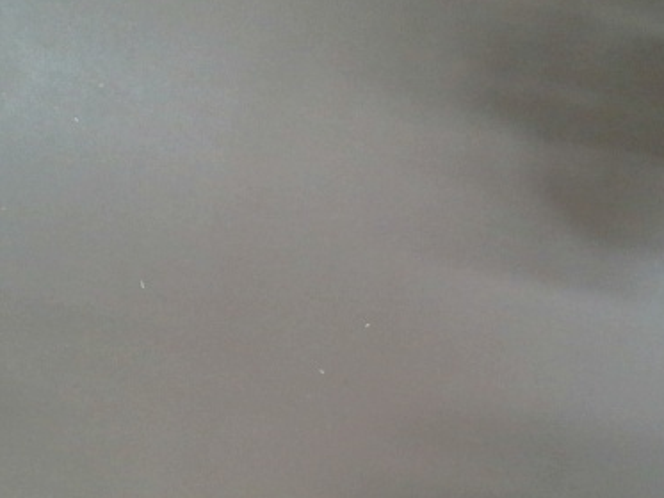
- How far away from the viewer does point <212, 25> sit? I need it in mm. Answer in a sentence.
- I'd estimate 568 millimeters.
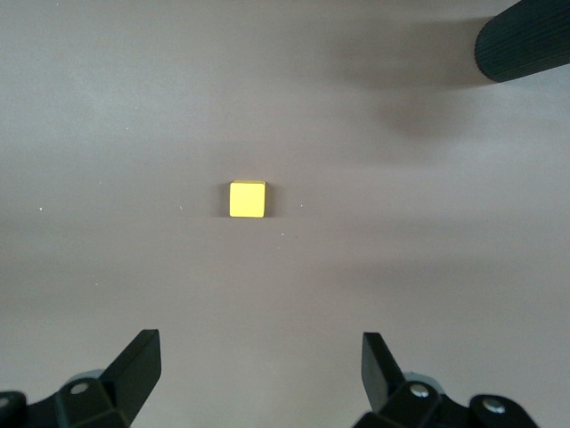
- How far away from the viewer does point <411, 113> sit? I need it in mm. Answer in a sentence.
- I'd estimate 533 millimeters.
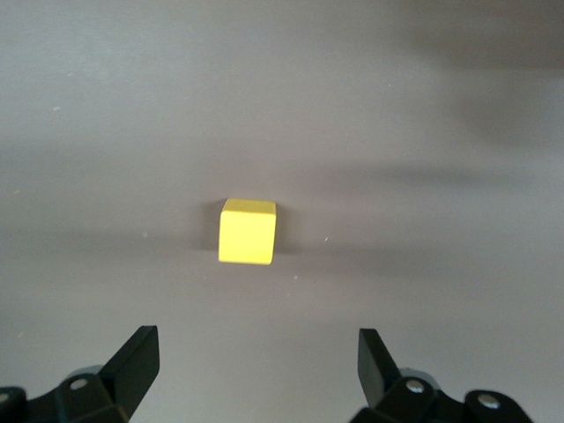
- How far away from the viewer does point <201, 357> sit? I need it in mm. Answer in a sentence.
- I'd estimate 405 millimeters.
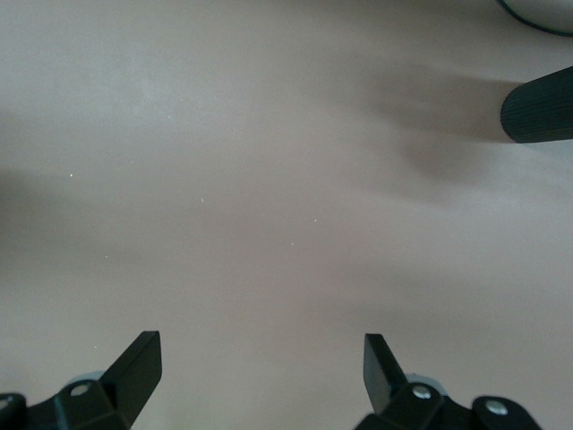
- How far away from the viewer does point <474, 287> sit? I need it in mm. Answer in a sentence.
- I'd estimate 604 millimeters.
